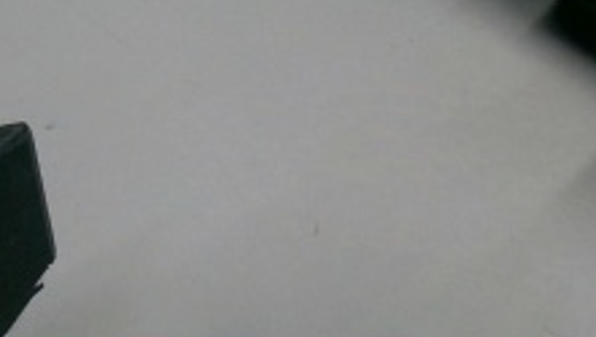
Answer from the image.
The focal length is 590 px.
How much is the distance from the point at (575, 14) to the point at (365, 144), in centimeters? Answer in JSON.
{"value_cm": 14}
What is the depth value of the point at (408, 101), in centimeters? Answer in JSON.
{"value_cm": 20}
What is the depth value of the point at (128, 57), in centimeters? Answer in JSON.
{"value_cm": 21}
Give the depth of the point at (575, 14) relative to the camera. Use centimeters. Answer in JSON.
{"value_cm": 26}
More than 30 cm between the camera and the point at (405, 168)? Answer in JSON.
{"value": false}
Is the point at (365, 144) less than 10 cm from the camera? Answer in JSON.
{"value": false}
